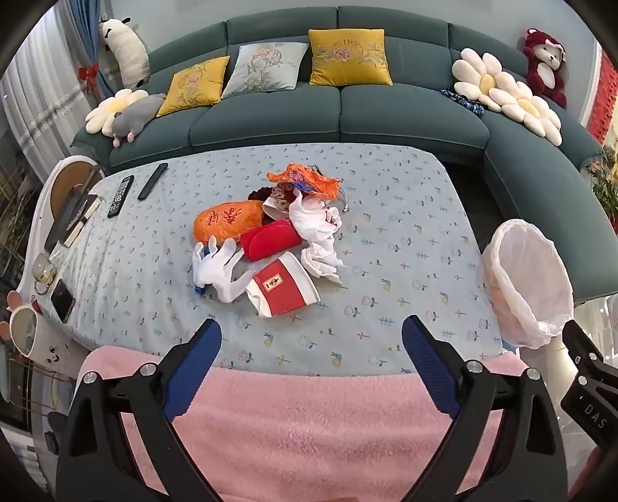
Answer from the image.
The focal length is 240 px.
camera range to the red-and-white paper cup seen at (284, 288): 32.8 centimetres.
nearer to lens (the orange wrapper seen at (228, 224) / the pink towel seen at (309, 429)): The pink towel.
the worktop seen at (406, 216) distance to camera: 42.2 centimetres.
